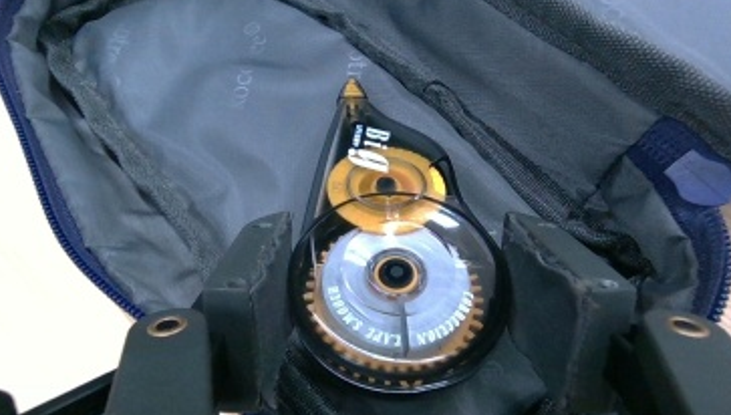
Tell me the distance between the camera and the open pencil case near column 198, row 107. Round it.

0.15 meters

I need to know: is the spot at pixel column 329, row 75 nearer the camera than the spot at pixel column 544, row 53 is?

nope

Which is farther out, the spot at pixel column 256, row 379 or the spot at pixel column 61, row 272?

the spot at pixel column 61, row 272

Who's farther from the camera here, the spot at pixel column 363, row 37 or the spot at pixel column 323, row 341?

the spot at pixel column 363, row 37

Is it more than 0.2 meters from the camera to the spot at pixel column 655, row 248?

nope

